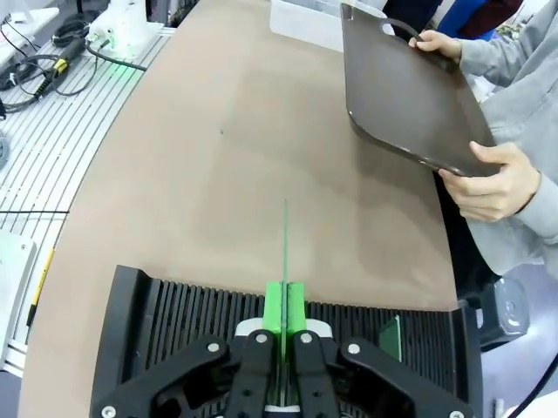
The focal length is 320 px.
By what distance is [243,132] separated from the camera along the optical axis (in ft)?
1.661

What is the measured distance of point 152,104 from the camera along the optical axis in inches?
19.50

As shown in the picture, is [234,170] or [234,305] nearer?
[234,305]

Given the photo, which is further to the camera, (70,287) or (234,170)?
(234,170)

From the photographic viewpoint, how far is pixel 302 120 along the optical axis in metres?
0.553

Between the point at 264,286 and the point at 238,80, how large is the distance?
1.340 feet

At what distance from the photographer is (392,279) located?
0.433m

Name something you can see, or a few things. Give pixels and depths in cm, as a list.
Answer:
- rack (193, 318): 32.8 cm

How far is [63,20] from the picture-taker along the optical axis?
6.522 feet

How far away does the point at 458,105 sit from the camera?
0.448 meters

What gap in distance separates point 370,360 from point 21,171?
73.8cm

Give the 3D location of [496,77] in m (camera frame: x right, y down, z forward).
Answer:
(0.496, -0.317, 0.535)

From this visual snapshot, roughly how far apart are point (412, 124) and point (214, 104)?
338mm

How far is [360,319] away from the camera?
0.368 m

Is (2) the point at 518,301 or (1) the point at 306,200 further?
(2) the point at 518,301

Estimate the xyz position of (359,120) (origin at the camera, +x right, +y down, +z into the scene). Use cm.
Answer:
(8.8, -10.4, 31.9)

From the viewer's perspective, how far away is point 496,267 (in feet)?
1.586

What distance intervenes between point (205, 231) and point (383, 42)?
0.456 metres
